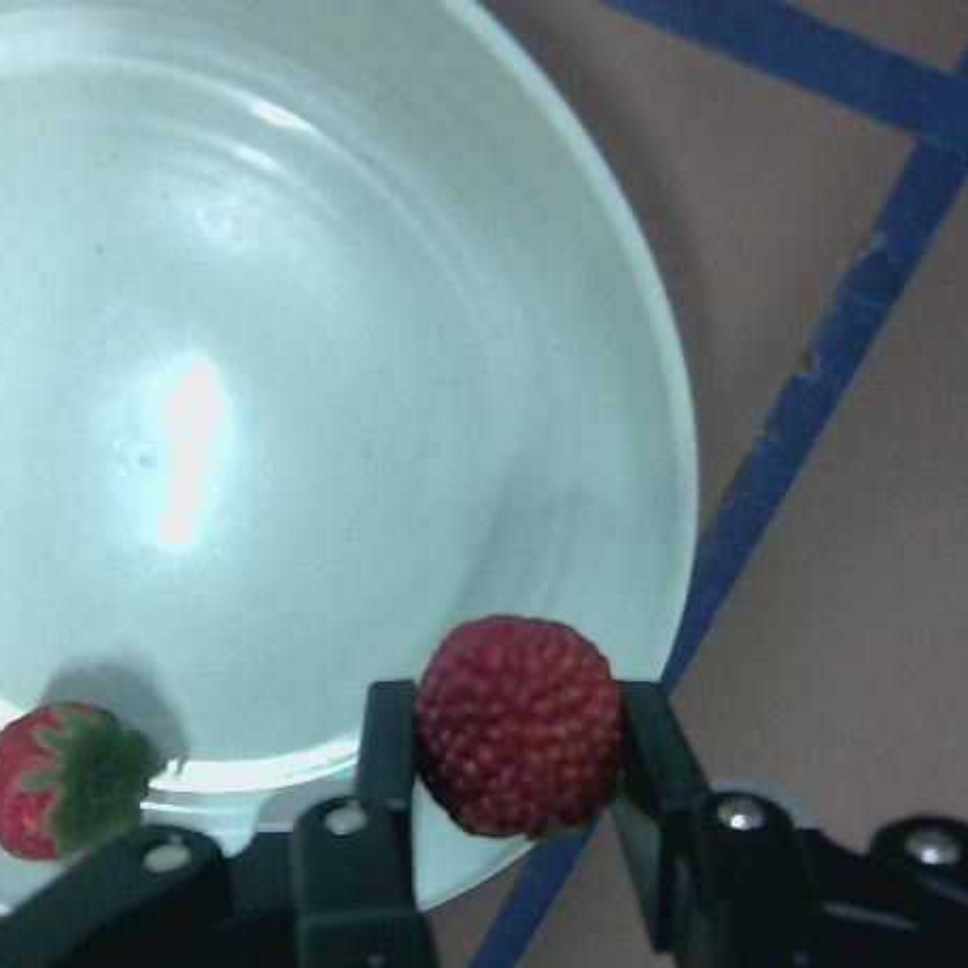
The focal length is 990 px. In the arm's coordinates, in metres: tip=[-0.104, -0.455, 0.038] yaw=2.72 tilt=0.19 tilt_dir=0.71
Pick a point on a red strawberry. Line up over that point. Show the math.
Red strawberry: pixel (521, 722)
Spot straight below the gripper: (524, 636)
Error right in the image ≈ 0.001 m
Error up in the image ≈ 0.021 m (measured parallel to the ground, though from here the point appears below the landing spot)
Image right, in the arm's axes = (cos(yaw), sin(yaw)) = (cos(2.72), sin(2.72)) = (-0.912, 0.409)
Image up, in the arm's axes = (-sin(yaw), cos(yaw)) = (-0.409, -0.912)
Move = error right · image right + error up · image up = 0.001 · (-0.912, 0.409) + 0.021 · (-0.409, -0.912) = (-0.010, -0.019) m
Goal = tip + move = (-0.104, -0.455) + (-0.010, -0.019) = (-0.114, -0.474) m
Length of the move = √((-0.010)² + (-0.019)²) = 0.021 m
Lined up before the move (within 0.02 m)? 0.021 ≥ 0.02, so no
